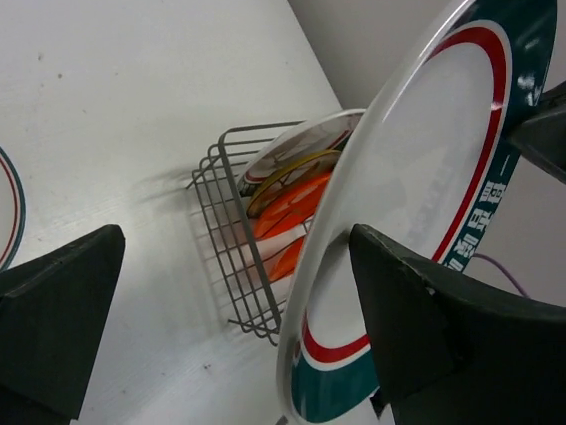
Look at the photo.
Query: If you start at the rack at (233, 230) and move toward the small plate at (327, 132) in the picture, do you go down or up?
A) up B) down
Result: A
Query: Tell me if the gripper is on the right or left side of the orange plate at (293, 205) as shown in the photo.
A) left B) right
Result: A
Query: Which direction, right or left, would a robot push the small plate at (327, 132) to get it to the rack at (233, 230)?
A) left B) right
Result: A
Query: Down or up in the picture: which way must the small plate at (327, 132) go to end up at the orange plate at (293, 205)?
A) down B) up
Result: A
